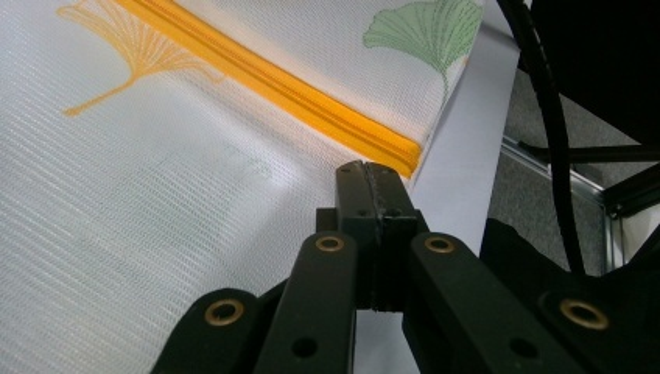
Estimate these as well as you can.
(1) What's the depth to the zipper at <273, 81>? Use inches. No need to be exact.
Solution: 5 inches
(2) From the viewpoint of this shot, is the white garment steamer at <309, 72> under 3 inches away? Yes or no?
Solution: Not in view
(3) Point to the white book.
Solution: No white book visible
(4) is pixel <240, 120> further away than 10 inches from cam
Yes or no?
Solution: No
